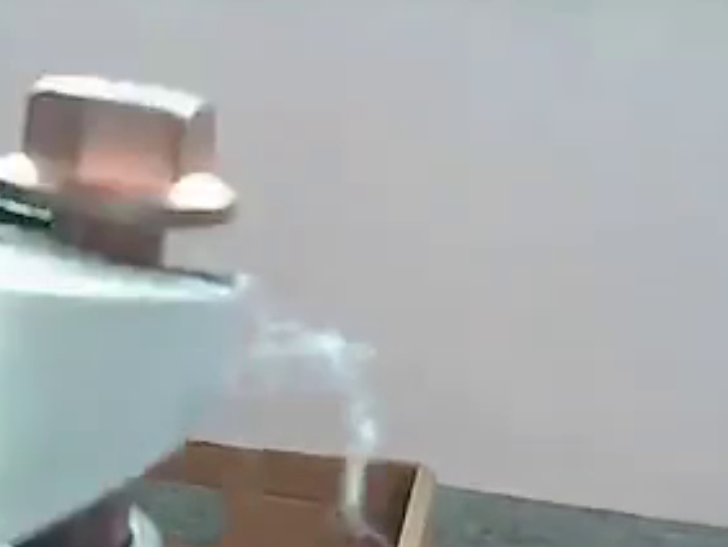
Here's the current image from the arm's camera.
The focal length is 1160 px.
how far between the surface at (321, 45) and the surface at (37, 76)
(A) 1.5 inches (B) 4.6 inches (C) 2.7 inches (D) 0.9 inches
(B)
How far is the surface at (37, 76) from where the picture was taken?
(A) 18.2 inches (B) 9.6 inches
(A)
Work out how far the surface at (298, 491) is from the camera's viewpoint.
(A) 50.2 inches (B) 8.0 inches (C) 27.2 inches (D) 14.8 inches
(D)
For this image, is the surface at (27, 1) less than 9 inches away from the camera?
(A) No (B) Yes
(A)
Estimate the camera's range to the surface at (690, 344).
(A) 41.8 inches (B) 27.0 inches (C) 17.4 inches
(C)
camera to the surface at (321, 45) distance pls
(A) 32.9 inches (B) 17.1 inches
(B)
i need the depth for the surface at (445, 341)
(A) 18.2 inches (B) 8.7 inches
(A)
